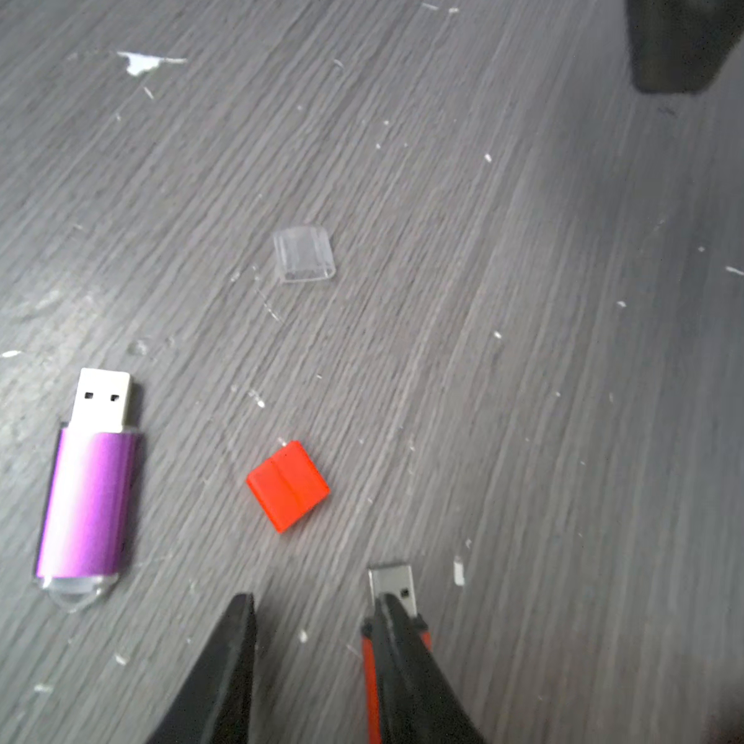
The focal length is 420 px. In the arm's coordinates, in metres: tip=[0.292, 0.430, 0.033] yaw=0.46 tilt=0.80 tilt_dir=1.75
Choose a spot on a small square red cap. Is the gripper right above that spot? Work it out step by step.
Small square red cap: pixel (287, 484)
Where the gripper would land: (310, 600)
Error right in the image ≈ -0.008 m
Error up in the image ≈ 0.027 m
Image right, in the arm's axes = (cos(yaw), sin(yaw)) = (cos(0.46), sin(0.46)) = (0.896, 0.444)
Image up, in the arm's axes = (-sin(yaw), cos(yaw)) = (-0.444, 0.896)
Move = error right × image right + error up × image up = -0.008 × (0.896, 0.444) + 0.027 × (-0.444, 0.896) = (-0.019, 0.021) m
New position = tip + move = (0.292, 0.430) + (-0.019, 0.021) = (0.273, 0.451) m
Length of the move = √((-0.019)² + 0.021²) = 0.028 m
Lined up (within 0.02 m)? 0.028 ≥ 0.02, so no
